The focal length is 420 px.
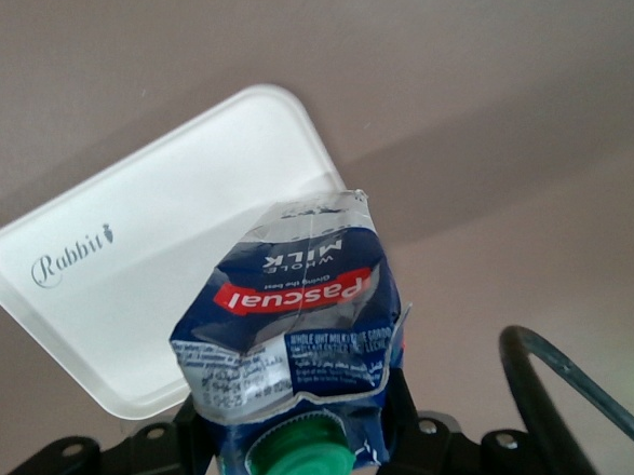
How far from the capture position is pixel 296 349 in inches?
4.84

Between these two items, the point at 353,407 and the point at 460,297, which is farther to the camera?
the point at 460,297

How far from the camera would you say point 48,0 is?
291mm

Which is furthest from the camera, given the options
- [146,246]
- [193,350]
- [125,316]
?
[125,316]

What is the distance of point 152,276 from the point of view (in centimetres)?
36.9

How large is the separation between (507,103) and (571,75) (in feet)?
0.18

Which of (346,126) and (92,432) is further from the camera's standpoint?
(92,432)

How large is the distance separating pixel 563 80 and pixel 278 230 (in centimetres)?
27.4

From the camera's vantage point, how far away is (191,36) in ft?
1.00

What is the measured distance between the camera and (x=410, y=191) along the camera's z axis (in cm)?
35.8

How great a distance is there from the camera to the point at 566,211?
0.37 metres

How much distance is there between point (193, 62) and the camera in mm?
310

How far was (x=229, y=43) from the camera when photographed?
0.31 meters

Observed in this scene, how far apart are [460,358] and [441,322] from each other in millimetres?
53

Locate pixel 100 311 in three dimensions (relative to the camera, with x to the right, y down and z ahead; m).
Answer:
(-0.193, 0.066, 0.379)

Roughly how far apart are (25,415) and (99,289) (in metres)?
0.17

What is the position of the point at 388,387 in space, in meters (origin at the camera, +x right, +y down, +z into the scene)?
(0.023, 0.049, 0.135)

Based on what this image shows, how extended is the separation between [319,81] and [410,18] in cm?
8.2

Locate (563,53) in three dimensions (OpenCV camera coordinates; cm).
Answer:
(19.4, -14.6, 32.0)

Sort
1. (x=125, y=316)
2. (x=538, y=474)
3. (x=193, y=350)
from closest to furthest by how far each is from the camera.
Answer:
(x=538, y=474), (x=193, y=350), (x=125, y=316)

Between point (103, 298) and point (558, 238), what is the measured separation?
419 mm

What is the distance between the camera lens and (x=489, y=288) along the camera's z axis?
39.9cm

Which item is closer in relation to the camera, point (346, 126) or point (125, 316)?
point (346, 126)
